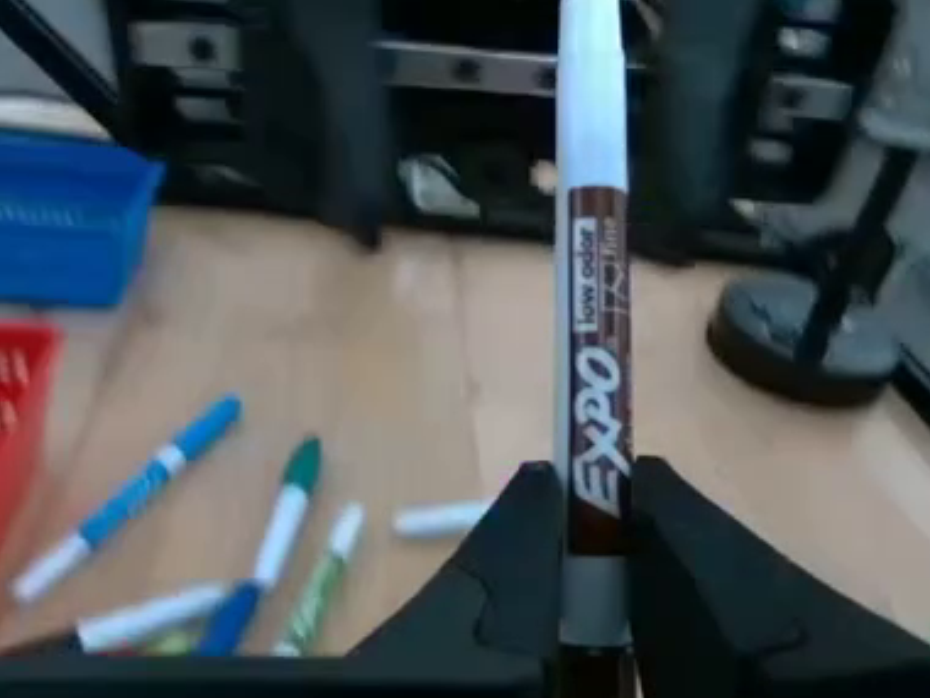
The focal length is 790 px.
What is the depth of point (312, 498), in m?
0.36
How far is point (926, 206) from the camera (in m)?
3.51
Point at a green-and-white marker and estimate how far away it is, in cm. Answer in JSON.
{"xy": [307, 618], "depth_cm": 30.0}
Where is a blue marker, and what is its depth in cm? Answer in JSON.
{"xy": [192, 442], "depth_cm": 36.3}
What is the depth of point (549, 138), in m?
0.20
